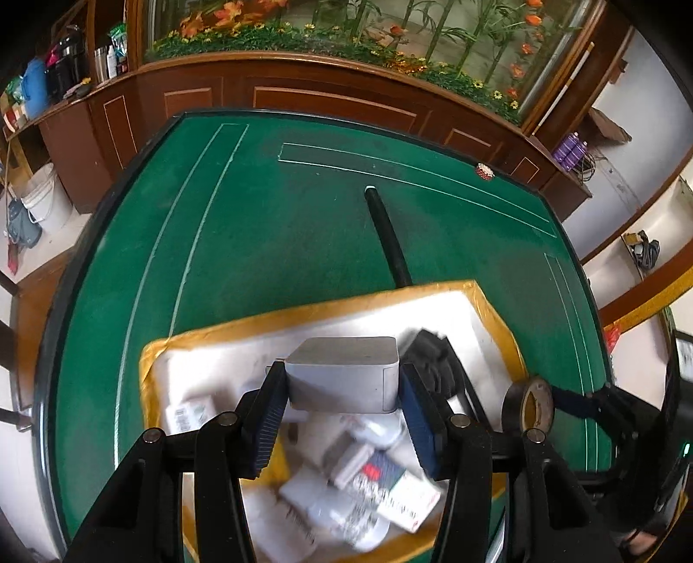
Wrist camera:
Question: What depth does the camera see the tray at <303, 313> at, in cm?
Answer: Around 18.2 centimetres.

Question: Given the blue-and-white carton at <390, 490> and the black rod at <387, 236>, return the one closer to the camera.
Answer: The blue-and-white carton.

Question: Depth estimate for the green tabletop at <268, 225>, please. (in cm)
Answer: Around 25.9 centimetres.

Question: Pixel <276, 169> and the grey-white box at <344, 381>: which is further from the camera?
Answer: Pixel <276, 169>.

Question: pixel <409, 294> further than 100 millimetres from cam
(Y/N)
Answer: Y.

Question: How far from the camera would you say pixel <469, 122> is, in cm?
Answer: Around 90.2 centimetres.

